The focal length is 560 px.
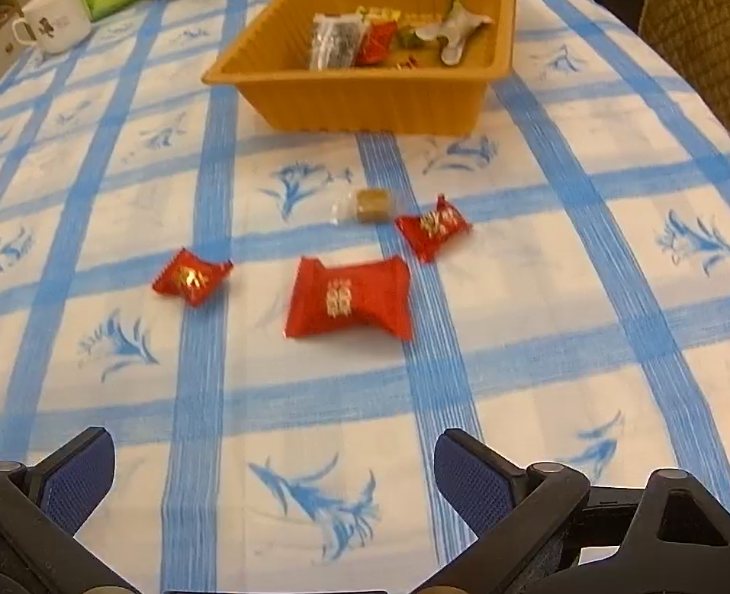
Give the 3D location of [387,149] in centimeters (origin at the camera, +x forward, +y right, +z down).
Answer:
(39.5, 1.8, -10.4)

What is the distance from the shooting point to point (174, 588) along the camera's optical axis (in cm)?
22.0

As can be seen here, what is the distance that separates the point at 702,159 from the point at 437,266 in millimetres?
223

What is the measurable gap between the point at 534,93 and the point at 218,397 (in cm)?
33.0

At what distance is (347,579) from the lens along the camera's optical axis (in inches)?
8.56

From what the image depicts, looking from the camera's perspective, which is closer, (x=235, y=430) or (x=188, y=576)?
(x=188, y=576)

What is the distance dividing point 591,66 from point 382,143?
212 mm

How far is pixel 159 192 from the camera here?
405 millimetres

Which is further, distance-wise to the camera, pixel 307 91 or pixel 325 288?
pixel 307 91

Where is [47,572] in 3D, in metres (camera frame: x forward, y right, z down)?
(0.056, -0.038, 0.034)

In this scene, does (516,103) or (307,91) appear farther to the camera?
(516,103)

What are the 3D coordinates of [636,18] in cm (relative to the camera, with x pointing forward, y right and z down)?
(203.8, 120.6, -116.3)

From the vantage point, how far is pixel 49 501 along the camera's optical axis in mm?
84

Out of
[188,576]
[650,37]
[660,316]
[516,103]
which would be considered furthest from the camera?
[650,37]

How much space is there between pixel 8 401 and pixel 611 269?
36.5 cm

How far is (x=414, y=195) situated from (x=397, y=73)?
78 mm

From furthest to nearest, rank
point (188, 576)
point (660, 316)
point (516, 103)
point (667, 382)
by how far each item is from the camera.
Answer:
point (516, 103) > point (660, 316) > point (667, 382) > point (188, 576)

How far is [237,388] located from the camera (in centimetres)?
28.6

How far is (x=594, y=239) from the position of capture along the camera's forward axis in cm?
31.8

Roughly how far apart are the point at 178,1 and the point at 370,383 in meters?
0.69

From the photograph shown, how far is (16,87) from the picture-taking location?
25.02 inches

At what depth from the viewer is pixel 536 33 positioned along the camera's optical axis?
48.9cm

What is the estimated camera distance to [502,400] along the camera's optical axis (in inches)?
10.35
